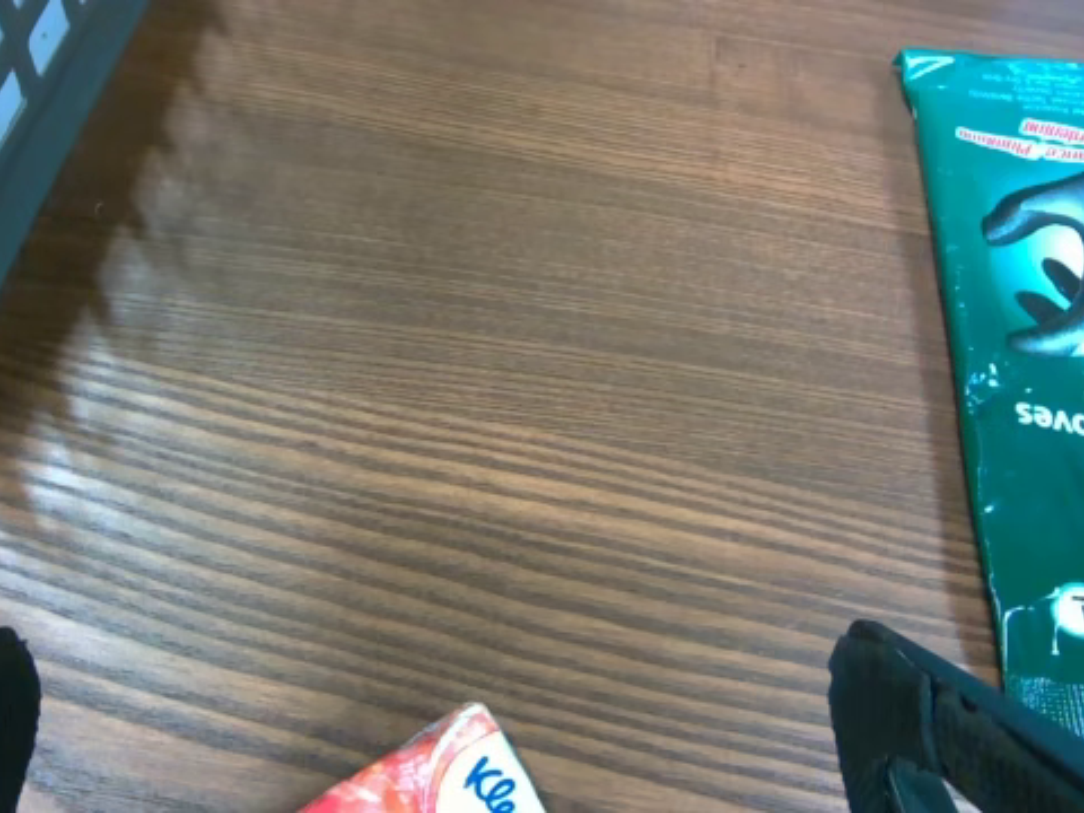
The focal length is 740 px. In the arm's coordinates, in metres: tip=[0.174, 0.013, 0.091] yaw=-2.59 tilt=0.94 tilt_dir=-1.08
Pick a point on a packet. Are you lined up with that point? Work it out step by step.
Packet: pixel (1044, 134)
Going straight down, the gripper lands at: (415, 723)
Gap right in the image ≈ 0.249 m
Gap up in the image ≈ 0.226 m
Image right, in the arm's axes = (cos(yaw), sin(yaw)) = (cos(-2.59), sin(-2.59)) = (-0.852, -0.524)
Image up, in the arm's axes = (-sin(yaw), cos(yaw)) = (0.524, -0.852)
Move = gap right × image right + gap up × image up = 0.249 × (-0.852, -0.524) + 0.226 × (0.524, -0.852) = (-0.094, -0.323) m
New position = tip + move = (0.174, 0.013) + (-0.094, -0.323) = (0.080, -0.310) m
Distance to move = √((-0.094)² + (-0.323)²) = 0.336 m
Lined up (within 0.02 m)? 0.336 ≥ 0.02, so no
